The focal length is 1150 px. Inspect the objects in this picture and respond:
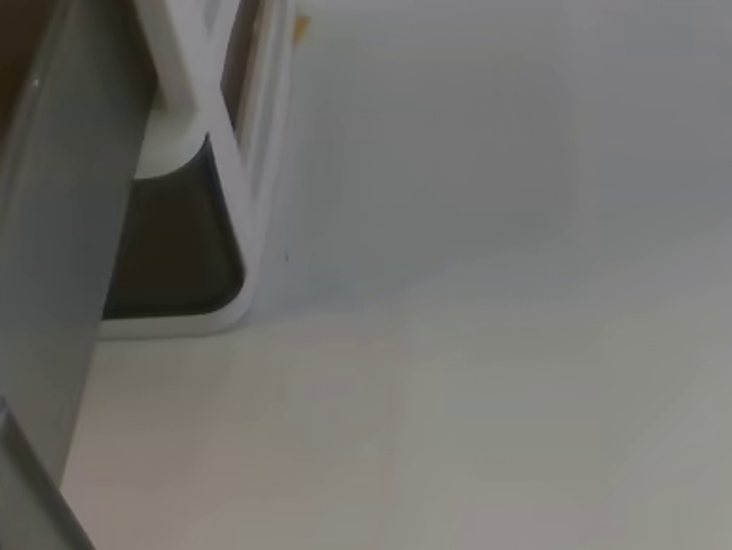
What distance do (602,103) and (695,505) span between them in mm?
200

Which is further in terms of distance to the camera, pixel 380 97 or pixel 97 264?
pixel 380 97

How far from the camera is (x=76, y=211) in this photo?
0.322 m

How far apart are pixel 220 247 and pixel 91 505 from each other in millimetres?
105

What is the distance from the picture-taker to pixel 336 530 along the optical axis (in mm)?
409

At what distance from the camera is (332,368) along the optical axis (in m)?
0.451

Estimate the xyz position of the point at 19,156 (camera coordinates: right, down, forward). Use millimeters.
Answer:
(-86, -29, 286)

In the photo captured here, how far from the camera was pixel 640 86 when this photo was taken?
0.531 m

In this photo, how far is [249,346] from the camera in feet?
1.510

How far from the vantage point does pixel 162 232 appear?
43.2 cm

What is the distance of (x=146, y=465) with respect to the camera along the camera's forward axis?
1.416ft

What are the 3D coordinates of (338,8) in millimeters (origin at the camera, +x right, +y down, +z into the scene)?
(-14, -136, 585)

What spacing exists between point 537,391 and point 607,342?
0.116ft

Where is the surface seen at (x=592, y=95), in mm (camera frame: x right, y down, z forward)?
(104, -82, 529)

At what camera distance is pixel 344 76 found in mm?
553

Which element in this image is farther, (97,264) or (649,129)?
(649,129)

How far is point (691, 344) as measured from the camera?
443 mm

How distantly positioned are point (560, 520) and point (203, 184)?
0.173 meters

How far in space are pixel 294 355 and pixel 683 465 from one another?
151mm

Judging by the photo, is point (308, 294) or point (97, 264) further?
point (308, 294)

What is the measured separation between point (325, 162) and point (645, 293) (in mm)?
154
